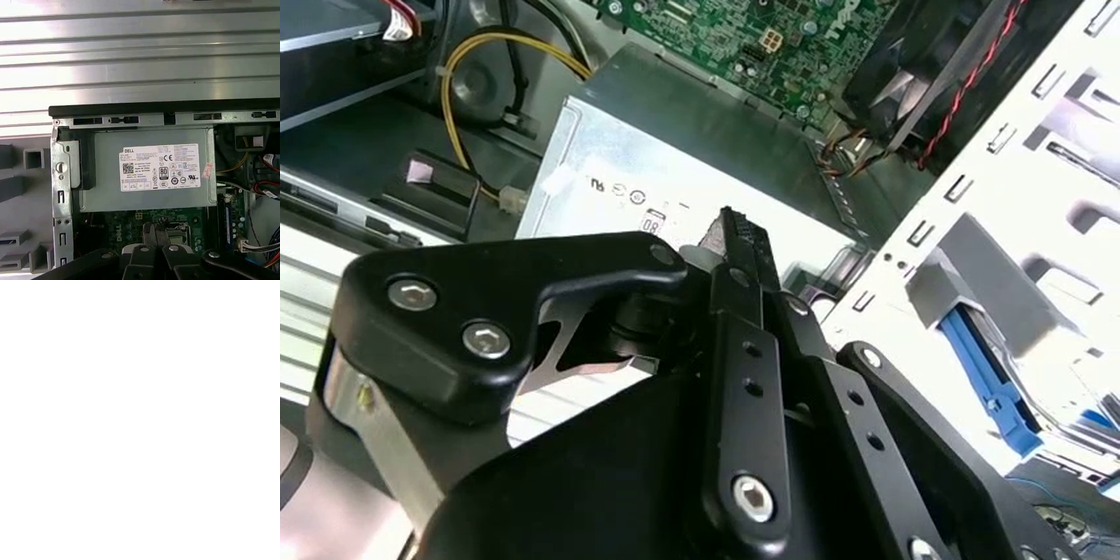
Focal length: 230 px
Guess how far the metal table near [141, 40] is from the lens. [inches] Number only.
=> 15.3
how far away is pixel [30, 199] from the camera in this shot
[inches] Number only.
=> 14.5
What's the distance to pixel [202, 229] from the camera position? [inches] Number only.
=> 14.1
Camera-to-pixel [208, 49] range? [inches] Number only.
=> 15.4
